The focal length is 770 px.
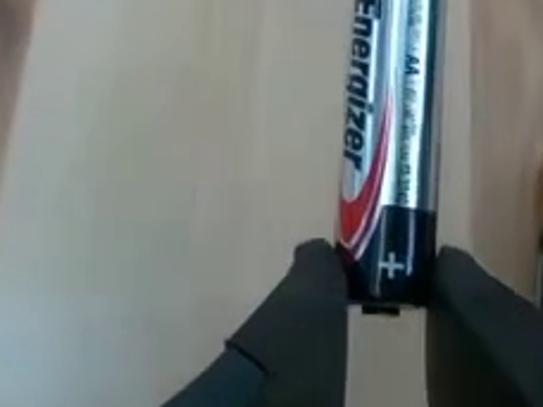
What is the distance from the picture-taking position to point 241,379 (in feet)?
0.230

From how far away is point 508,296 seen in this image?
0.088m

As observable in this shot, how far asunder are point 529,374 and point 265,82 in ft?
0.290

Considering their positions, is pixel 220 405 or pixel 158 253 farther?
pixel 158 253

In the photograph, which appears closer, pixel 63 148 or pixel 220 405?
pixel 220 405

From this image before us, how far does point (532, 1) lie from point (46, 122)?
9.8cm

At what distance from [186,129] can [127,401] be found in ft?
0.159

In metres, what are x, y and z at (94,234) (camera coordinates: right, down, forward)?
(-0.031, 0.005, 0.137)

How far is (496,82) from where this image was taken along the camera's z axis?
0.486 ft

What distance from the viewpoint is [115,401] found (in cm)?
13.1

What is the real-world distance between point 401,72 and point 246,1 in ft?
0.182

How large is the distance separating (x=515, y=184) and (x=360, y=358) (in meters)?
0.044

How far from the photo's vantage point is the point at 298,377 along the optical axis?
71mm

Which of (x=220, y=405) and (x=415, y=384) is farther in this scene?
(x=415, y=384)

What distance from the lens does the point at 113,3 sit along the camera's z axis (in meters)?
0.148

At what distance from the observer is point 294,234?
13.9 centimetres

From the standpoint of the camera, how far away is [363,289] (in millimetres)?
98

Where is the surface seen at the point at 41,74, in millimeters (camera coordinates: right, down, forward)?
(-42, -24, 143)

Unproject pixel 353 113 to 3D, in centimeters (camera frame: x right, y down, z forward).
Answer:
(1.1, -1.3, 10.6)

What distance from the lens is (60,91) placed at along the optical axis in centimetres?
14.3

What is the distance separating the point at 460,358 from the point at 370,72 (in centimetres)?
4.3
